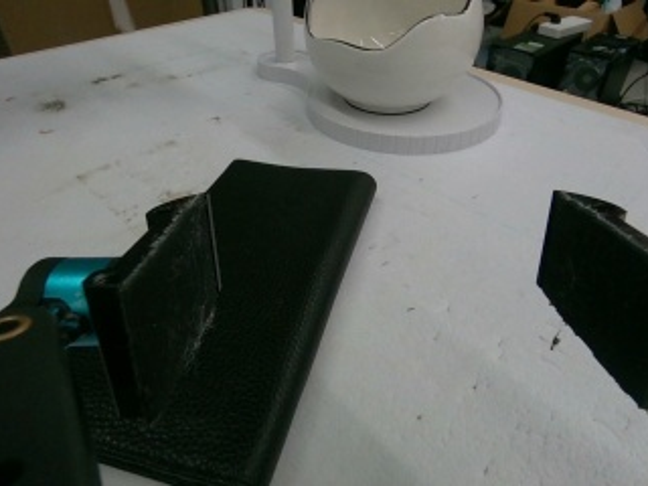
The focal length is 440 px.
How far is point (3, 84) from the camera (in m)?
0.436
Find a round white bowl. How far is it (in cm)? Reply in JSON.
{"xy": [393, 47], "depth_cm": 28.8}
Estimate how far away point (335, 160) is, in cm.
31.8
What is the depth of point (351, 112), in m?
0.352
